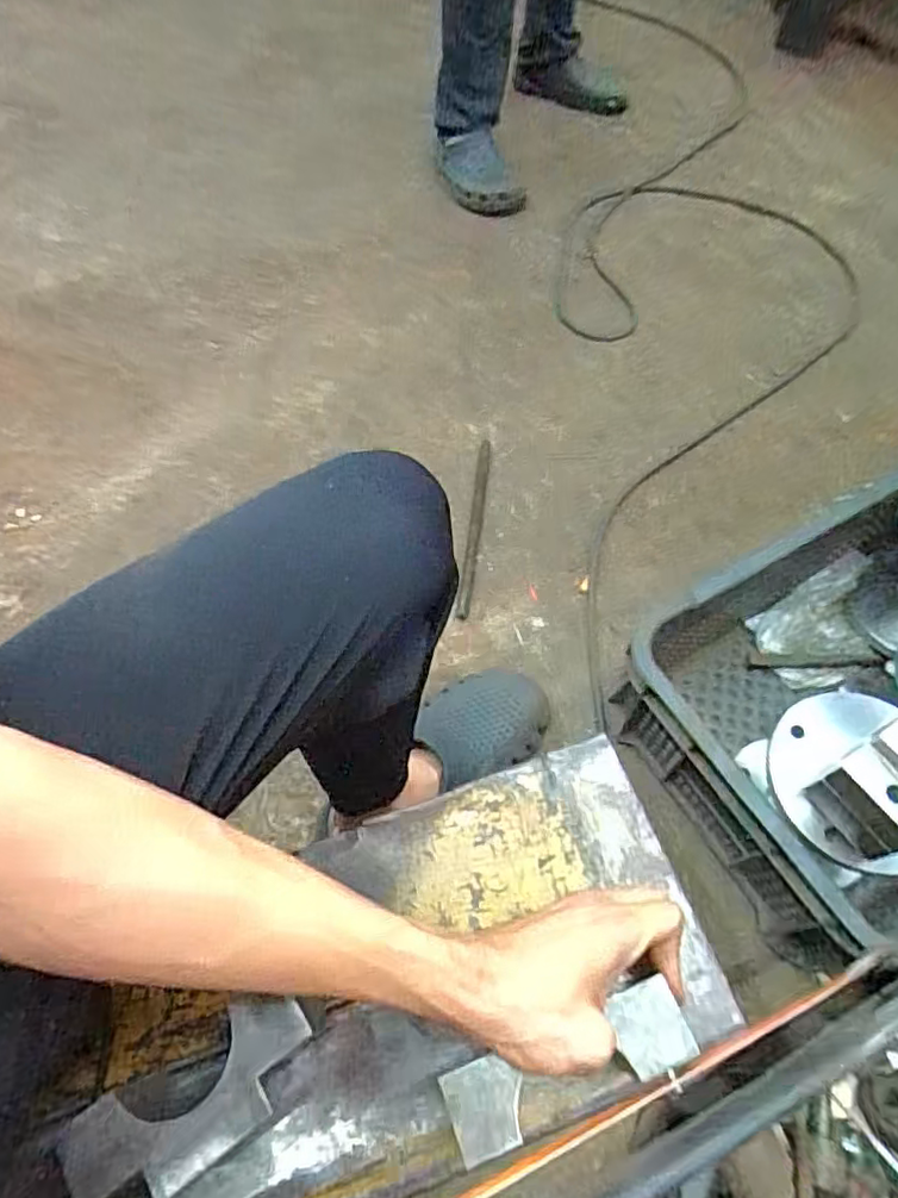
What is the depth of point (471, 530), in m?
0.954
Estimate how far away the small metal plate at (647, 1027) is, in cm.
34.3
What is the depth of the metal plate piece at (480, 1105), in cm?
33.0
